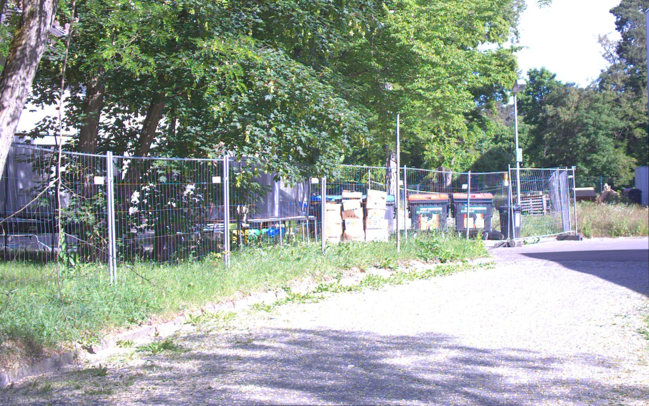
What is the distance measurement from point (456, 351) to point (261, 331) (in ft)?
8.69

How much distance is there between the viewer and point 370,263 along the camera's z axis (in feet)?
67.5

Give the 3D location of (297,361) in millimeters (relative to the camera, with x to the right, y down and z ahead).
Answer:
(-224, 1457, 10456)

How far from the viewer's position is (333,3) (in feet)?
65.6

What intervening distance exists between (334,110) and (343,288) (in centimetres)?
281

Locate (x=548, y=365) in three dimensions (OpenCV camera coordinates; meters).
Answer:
(1.98, 1.45, 10.16)

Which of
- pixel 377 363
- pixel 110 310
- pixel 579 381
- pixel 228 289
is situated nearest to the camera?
pixel 579 381

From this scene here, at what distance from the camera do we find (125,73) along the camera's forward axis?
19.3 m

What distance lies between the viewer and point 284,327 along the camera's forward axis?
43.2 ft

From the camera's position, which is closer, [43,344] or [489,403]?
[489,403]

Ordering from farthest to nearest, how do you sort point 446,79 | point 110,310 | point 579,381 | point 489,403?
point 446,79, point 110,310, point 579,381, point 489,403

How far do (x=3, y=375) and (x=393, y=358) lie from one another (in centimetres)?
344

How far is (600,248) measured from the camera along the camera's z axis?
28915 mm

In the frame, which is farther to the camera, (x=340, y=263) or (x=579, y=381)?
(x=340, y=263)

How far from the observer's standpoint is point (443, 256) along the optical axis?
23.5 meters

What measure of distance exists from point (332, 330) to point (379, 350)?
1777 mm

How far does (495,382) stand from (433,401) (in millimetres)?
927

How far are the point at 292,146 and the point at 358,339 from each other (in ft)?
21.8

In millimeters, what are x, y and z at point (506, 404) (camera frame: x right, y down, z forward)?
(1338, 1478, 8402)

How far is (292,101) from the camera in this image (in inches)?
713

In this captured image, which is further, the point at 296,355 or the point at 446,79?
the point at 446,79

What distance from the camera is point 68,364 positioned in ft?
35.1

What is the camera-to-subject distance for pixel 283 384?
30.4 ft
